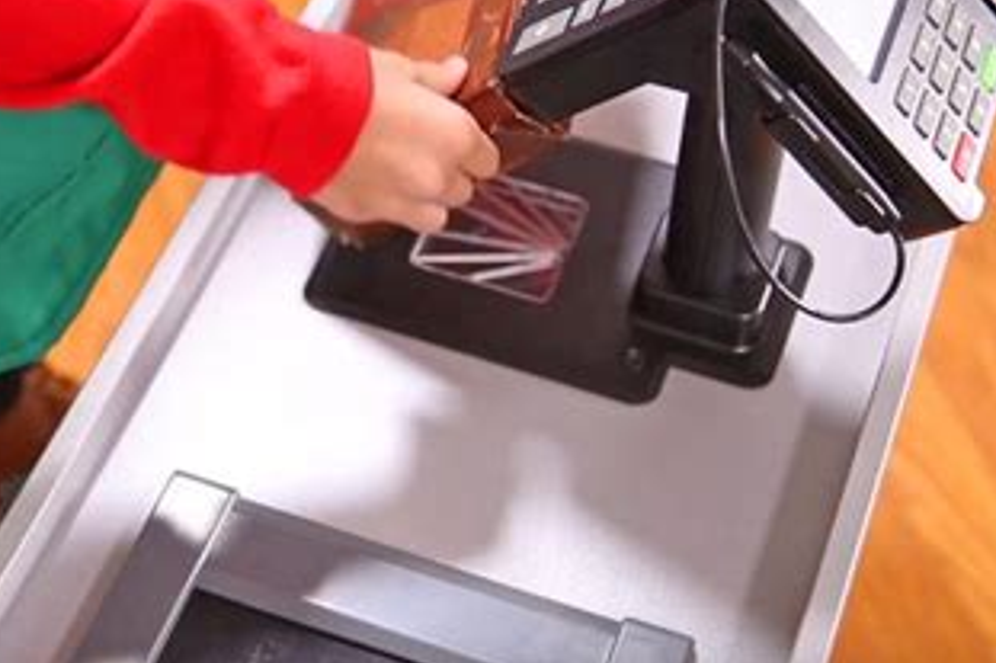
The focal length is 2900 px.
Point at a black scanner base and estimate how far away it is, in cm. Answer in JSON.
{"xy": [594, 296], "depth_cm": 140.9}
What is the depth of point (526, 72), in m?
1.248
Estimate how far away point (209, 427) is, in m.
1.385
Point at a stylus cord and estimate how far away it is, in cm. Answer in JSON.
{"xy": [741, 212], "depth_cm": 126.1}
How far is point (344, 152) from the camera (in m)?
1.267
